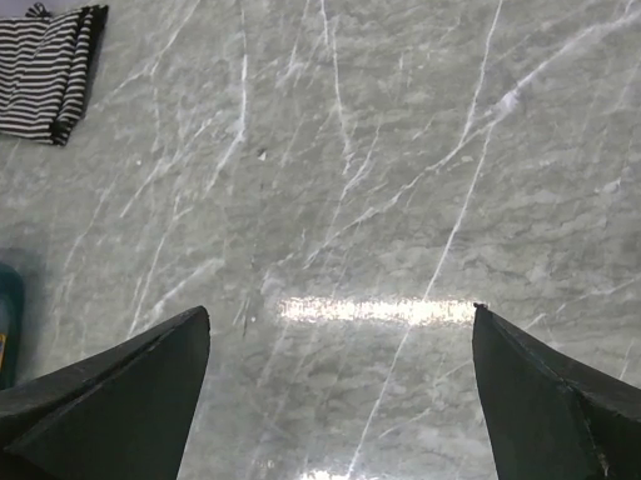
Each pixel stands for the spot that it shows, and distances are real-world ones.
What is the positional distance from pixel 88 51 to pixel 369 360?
1.816 ft

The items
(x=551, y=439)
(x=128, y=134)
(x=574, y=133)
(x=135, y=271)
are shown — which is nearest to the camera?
(x=551, y=439)

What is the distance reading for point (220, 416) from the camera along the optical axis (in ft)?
1.442

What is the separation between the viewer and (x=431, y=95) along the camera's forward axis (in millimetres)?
415

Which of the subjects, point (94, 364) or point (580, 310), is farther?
point (580, 310)

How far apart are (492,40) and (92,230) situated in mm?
477

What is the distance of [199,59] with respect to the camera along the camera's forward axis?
1.885 feet

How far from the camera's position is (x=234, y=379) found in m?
0.442

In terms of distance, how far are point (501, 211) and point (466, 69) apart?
12.9cm

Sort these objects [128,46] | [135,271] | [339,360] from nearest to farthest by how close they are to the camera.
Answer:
[339,360]
[135,271]
[128,46]

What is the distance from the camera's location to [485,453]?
32.3cm

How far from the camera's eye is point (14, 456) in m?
0.068

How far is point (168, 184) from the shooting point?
549 millimetres

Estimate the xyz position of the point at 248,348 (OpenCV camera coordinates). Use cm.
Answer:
(-6.4, 9.7, 44.3)

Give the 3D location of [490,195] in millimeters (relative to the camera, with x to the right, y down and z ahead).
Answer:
(129, -34, 368)

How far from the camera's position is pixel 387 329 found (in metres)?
0.382

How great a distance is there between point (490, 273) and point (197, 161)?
0.331 meters

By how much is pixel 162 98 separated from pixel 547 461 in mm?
591

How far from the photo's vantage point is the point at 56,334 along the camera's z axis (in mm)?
581

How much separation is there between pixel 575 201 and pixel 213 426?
353mm

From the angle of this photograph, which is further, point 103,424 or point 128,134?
point 128,134

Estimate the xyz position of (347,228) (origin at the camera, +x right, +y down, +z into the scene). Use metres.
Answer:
(0.023, -0.010, 0.423)

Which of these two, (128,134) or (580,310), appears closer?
(580,310)
